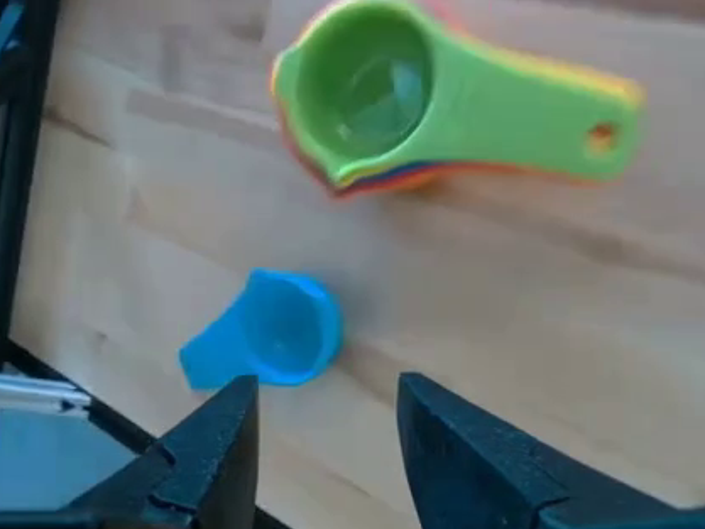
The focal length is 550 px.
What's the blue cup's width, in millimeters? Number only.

65

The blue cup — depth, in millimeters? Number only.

311

